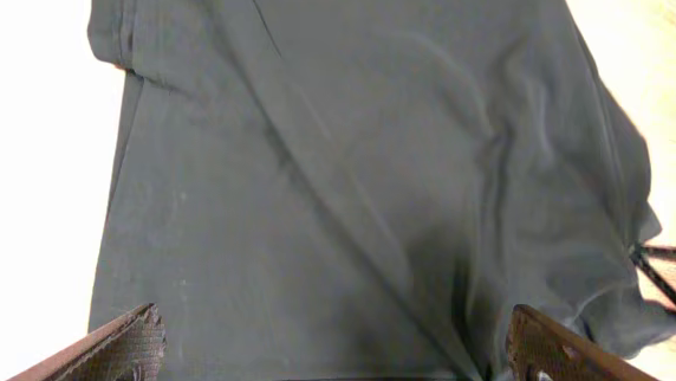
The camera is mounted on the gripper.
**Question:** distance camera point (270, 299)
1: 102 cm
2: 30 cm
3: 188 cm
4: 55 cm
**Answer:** 2

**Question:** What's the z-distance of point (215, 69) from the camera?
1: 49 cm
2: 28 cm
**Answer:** 2

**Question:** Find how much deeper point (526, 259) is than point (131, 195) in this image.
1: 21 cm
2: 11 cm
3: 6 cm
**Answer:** 2

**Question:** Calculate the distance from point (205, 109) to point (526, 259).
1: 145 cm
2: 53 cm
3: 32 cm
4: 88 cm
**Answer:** 3

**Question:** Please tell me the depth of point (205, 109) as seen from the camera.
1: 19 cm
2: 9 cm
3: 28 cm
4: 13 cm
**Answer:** 3

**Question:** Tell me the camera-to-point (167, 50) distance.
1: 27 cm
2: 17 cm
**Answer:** 1

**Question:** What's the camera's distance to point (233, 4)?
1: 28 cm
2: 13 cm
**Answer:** 1

